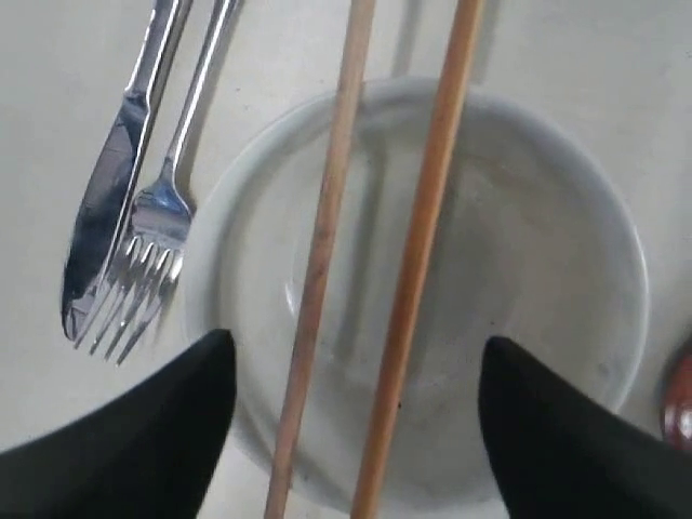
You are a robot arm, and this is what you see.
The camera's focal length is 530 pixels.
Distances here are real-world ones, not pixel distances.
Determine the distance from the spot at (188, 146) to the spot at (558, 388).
Roughly 15.4 cm in a straight line.
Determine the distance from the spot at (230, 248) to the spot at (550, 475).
Roughly 10.9 cm in a straight line.
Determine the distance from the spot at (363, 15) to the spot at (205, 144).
Roughly 7.3 cm in a straight line.
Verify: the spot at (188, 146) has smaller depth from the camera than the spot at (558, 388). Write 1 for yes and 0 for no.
0
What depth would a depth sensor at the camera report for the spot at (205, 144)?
Somewhere near 19.8 cm.
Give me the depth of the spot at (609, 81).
Roughly 18.1 cm from the viewpoint.
